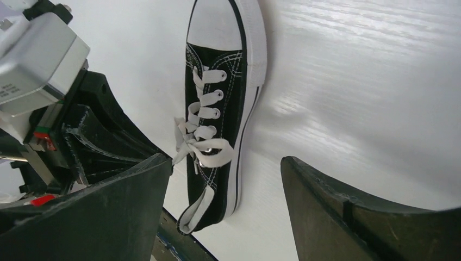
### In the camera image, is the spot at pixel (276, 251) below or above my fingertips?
Below.

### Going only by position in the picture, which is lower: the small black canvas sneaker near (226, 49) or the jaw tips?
The jaw tips.

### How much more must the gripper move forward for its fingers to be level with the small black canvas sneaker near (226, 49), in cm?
8.9 cm.

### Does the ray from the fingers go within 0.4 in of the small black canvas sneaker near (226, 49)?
No.

